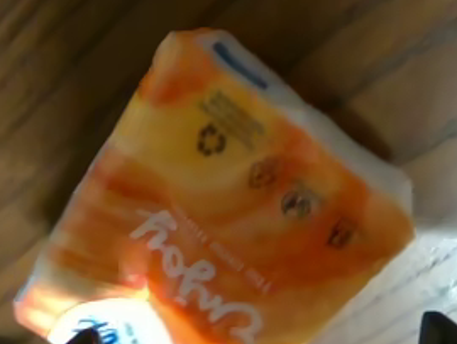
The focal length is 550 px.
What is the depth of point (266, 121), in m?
0.088
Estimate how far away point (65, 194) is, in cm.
13.3
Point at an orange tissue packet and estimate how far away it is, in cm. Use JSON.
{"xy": [219, 234], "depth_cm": 9.4}
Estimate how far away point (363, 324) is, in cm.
12.7
